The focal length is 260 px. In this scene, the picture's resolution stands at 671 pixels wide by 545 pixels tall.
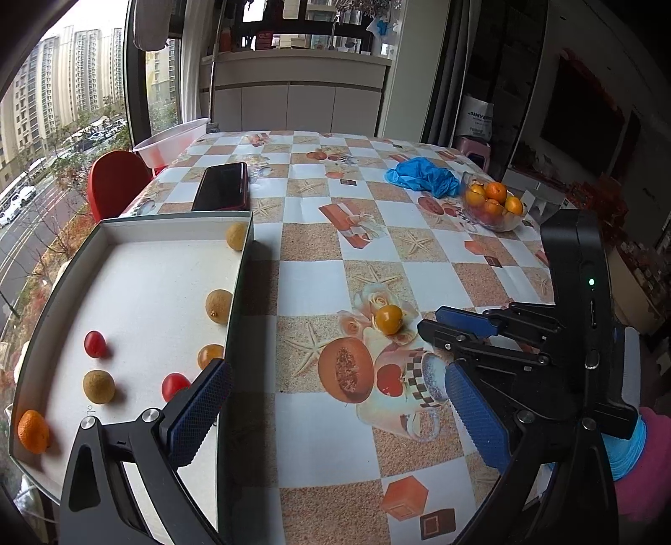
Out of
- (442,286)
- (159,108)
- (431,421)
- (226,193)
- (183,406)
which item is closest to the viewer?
(183,406)

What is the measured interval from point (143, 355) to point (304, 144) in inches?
20.47

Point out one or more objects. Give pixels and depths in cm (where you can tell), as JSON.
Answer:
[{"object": "small orange", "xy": [34, 432]}, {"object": "dark phone", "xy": [222, 187], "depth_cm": 33.1}, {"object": "red chair", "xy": [115, 180]}, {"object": "white tray", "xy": [126, 222], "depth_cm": 22.0}, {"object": "white basin", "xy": [172, 141], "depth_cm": 75.9}, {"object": "red tomato", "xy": [94, 344]}]

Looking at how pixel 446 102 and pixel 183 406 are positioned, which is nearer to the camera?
pixel 183 406

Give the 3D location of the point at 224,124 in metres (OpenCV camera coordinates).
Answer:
(-0.719, -1.023, 1.284)

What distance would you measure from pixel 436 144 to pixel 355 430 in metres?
1.769

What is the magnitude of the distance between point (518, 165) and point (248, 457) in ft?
9.470

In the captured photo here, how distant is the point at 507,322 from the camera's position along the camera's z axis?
0.566 ft

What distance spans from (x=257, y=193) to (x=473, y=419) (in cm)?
36.0

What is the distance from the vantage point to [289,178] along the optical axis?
1.256ft

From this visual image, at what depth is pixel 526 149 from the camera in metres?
1.815

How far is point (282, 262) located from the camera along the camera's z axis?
0.250m

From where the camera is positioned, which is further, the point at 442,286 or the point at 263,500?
the point at 442,286

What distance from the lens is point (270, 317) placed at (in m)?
0.205

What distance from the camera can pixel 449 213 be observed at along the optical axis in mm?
369

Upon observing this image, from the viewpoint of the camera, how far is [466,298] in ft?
0.806

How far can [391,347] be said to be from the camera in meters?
0.200

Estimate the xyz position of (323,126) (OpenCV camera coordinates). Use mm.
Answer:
(-92, -1019, 1417)
